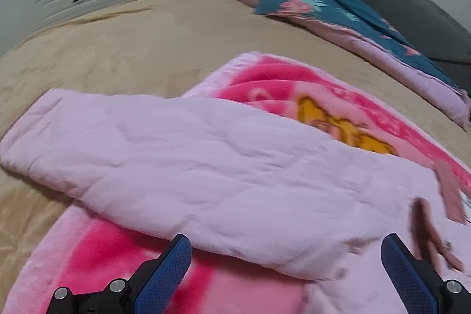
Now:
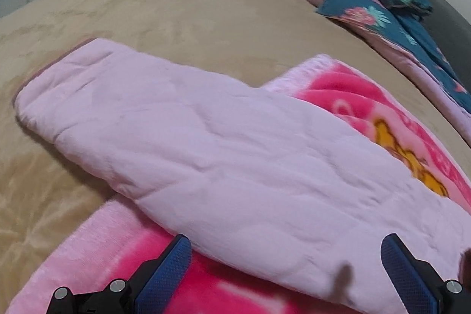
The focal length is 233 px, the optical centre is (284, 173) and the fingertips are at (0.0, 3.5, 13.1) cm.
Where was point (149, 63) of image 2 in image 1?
[89, 100]
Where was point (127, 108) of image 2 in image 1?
[72, 138]
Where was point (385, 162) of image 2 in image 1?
[288, 131]
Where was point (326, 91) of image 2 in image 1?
[243, 84]
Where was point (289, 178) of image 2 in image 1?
[180, 160]
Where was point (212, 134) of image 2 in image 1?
[127, 141]
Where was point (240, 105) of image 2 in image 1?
[154, 115]
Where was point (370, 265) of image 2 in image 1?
[266, 221]
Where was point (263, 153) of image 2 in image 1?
[164, 146]
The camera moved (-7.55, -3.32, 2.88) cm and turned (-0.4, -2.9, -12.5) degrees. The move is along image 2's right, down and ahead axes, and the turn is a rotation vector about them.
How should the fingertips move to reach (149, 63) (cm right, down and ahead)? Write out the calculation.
Match in image 1: (89, 100)
Lens distortion: too large to triangulate
Depth ≈ 19.1 cm
Right of the camera ≈ -13.9 cm
Down from the camera ≈ -11.3 cm
Offset = (right, down, depth) − fingertips = (-13.9, -11.3, 19.1) − (0.0, 3.5, 13.1) = (-13.9, -14.8, 6.0) cm
Between the fingers? no
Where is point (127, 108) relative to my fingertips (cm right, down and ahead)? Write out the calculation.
Match in image 1: (72, 138)
Lens distortion: too large to triangulate
Depth ≈ 13.8 cm
Right of the camera ≈ -11.5 cm
Down from the camera ≈ -4.7 cm
Offset = (right, down, depth) − fingertips = (-11.5, -4.7, 13.8) − (0.0, 3.5, 13.1) = (-11.5, -8.2, 0.7) cm
Between the fingers? no
